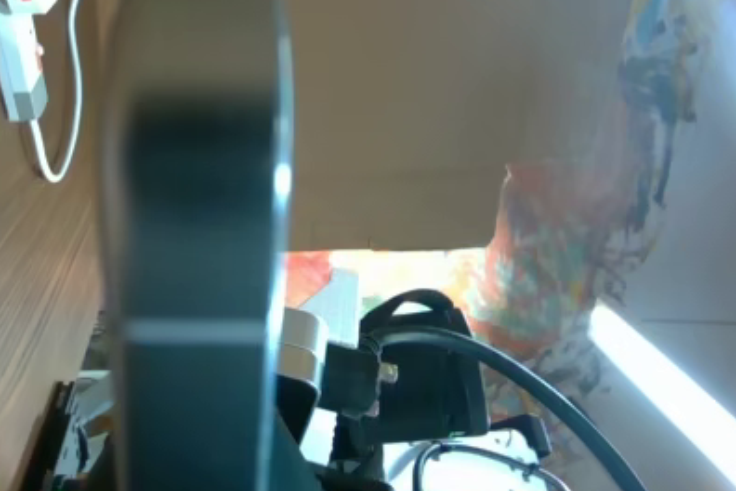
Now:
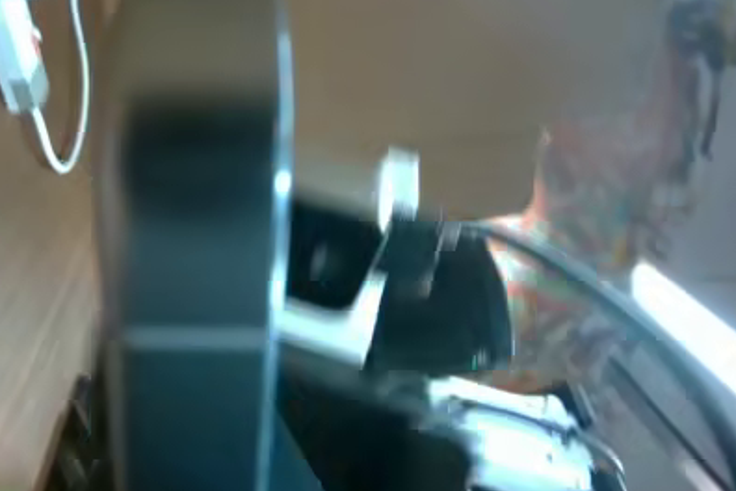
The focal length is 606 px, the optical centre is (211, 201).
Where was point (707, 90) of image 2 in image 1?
[661, 142]
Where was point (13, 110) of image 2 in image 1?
[14, 121]
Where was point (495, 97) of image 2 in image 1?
[461, 135]
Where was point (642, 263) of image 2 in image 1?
[599, 305]
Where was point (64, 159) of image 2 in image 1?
[56, 169]
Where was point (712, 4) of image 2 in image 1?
[665, 62]
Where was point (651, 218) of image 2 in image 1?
[608, 262]
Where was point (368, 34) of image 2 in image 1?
[346, 69]
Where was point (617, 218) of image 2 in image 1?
[577, 260]
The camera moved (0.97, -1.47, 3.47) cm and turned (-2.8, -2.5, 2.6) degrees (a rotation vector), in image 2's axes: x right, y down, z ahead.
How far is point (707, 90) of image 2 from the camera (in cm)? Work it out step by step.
Same point in image 1: (661, 142)
Lens distortion: too large to triangulate
Estimated depth ≈ 234.3 cm
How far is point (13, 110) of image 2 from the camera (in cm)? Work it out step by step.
Same point in image 1: (14, 121)
Lens distortion: small
With the camera's turn undone = (14, 121) rotated by (2.8, 2.5, -2.6) degrees = (37, 100)
Parallax in x = 37 - 13 = 24 px
Pixels from centre = 37 - 211 = -174 px
Depth = (focal length · move right - pixels from centre · move ahead) / parallax = (606 · 0.97 - (-174) · 3.47) / 24 = (587.82 - (-603.78)) / 24 = 1191.6 / 24 = 49.6 cm
